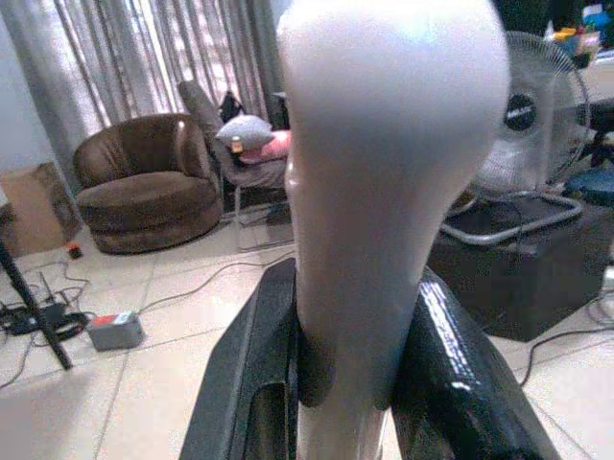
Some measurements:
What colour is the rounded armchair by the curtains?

Dark brown

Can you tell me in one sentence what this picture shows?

A dark gripper holds up a smooth, pale object in a room with a light tiled floor, where a rounded armchair, grey curtains, a fan and some loose cables can be seen.

The fan at pixel <520, 112> or the point at <135, 324>: which one is nearer the camera?

the fan at pixel <520, 112>

Which is farther away in this picture, the point at <93, 434> or the point at <307, 319>?

the point at <93, 434>

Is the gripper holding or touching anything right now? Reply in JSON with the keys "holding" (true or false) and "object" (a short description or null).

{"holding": true, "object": "smooth whitish object with a rounded, wider top and a narrower lower part"}

